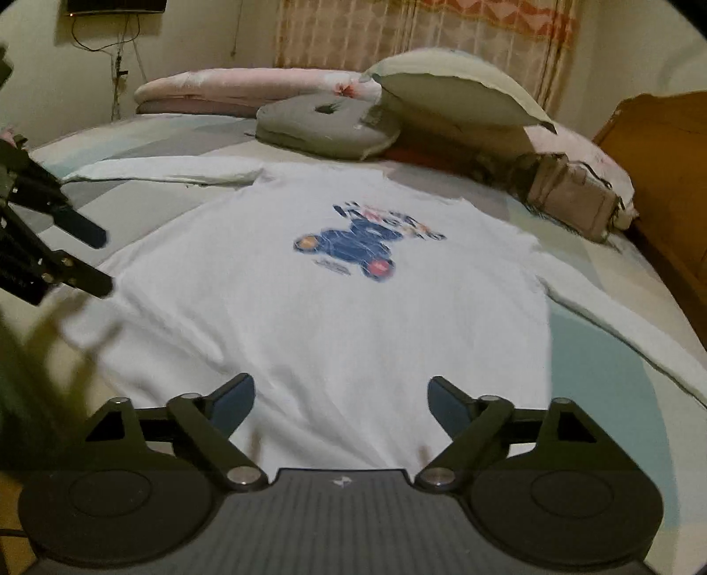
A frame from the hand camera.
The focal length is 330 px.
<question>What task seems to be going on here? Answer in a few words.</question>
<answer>Folding a white shirt</answer>
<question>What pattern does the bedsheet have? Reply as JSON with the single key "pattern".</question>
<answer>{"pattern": "large blocks of color"}</answer>
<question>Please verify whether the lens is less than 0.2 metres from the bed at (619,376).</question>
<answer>No</answer>
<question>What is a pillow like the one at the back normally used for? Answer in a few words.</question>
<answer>Resting the head on</answer>
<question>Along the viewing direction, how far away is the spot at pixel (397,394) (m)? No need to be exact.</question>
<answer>The camera is separated from the spot at pixel (397,394) by 0.20 metres.</answer>
